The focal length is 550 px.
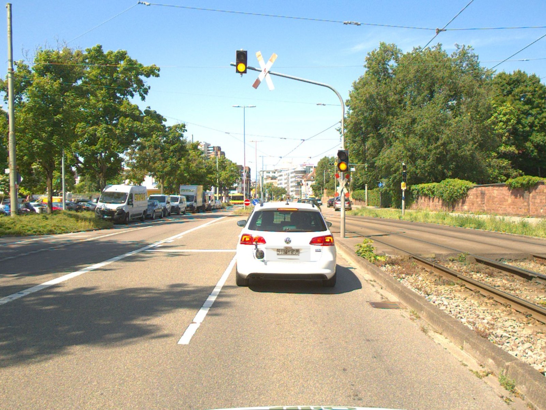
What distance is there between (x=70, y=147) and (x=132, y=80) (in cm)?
1330

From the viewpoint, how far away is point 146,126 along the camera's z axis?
40474 mm

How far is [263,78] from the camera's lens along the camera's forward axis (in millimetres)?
19931

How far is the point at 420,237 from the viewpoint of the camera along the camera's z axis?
1935 cm

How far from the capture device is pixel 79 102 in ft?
103

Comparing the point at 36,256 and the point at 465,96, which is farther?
the point at 465,96

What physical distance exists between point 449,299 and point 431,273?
10.7 ft

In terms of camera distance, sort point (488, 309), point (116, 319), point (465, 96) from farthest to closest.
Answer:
point (465, 96)
point (488, 309)
point (116, 319)

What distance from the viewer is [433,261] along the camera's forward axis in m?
13.7

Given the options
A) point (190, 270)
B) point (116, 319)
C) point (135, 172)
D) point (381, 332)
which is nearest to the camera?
point (381, 332)

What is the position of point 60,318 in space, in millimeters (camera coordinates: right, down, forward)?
(-2694, 1366, 7042)

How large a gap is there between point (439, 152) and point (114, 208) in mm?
34457

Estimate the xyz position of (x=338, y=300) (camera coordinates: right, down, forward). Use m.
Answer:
(1.00, 1.41, 8.50)

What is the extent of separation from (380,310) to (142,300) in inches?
137

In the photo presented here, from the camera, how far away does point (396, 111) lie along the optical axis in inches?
2454

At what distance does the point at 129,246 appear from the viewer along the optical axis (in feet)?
58.5

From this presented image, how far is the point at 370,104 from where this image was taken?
62.7 m

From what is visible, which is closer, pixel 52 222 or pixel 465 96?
pixel 52 222

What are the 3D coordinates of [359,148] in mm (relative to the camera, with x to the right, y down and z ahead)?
(10230, -6317, 64635)

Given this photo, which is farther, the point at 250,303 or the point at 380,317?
the point at 250,303

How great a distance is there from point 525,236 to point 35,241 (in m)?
18.4

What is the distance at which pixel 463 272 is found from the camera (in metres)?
11.7

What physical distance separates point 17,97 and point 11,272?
21.5 m
